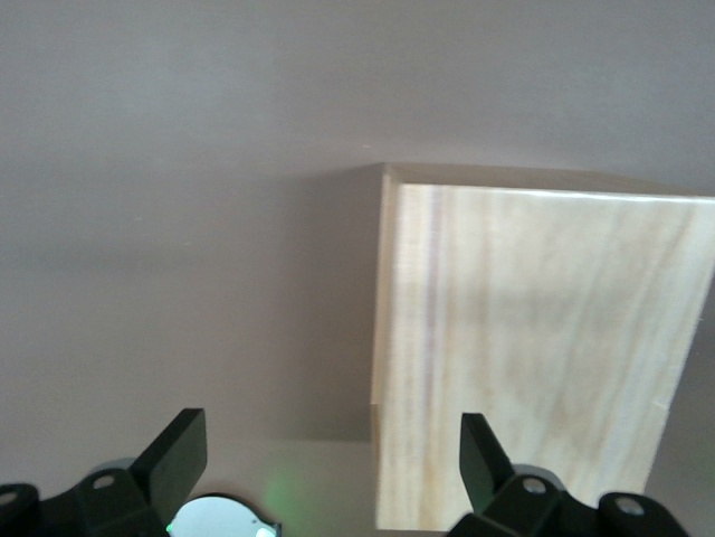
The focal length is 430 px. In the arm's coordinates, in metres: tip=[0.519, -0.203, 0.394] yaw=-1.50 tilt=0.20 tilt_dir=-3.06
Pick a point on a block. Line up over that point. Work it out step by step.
Block: pixel (542, 293)
Spot straight below the gripper: (351, 232)
Gap right in the image ≈ 0.160 m
Gap up in the image ≈ -0.012 m
Image right, in the arm's axes = (cos(yaw), sin(yaw)) = (cos(-1.50), sin(-1.50)) = (0.071, -0.997)
Image up, in the arm's axes = (-sin(yaw), cos(yaw)) = (0.997, 0.071)
Move = gap right × image right + gap up × image up = 0.160 × (0.071, -0.997) + (-0.012) × (0.997, 0.071) = (-0.001, -0.160) m
Target = tip + move = (0.519, -0.203) + (-0.001, -0.160) = (0.518, -0.363) m
Distance to move = √((-0.001)² + (-0.160)²) = 0.160 m
Lined up to begin with (within 0.02 m)? 0.160 ≥ 0.02, so no
